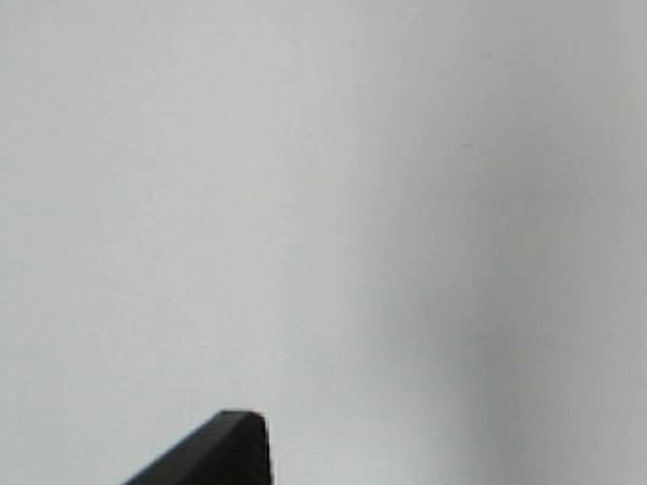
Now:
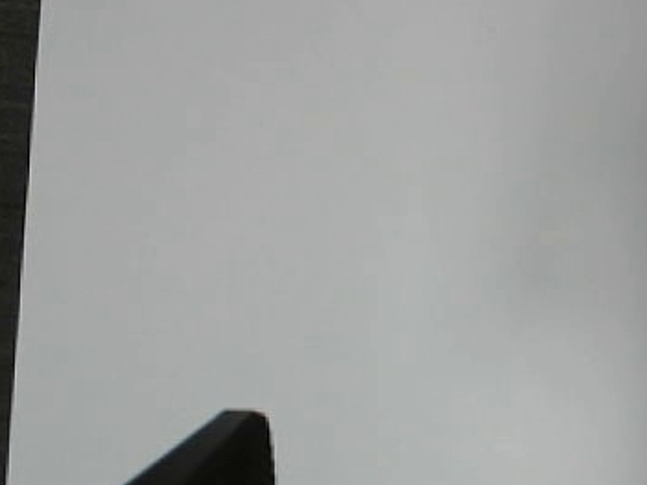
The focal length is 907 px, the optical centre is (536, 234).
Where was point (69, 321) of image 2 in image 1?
out of view
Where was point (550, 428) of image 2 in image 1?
out of view
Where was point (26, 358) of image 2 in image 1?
out of view
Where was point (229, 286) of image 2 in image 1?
out of view
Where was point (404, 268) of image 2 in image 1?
out of view
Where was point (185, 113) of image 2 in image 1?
out of view
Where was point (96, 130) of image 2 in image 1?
out of view
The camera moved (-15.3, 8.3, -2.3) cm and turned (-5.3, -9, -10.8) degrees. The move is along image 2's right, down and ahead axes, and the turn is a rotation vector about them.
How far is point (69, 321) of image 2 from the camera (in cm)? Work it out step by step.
Same point in image 1: out of view, so can't triangulate
Depth by eye ≈ 38.3 cm
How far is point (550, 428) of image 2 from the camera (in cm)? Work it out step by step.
Same point in image 1: out of view, so can't triangulate
Depth by eye ≈ 37.1 cm
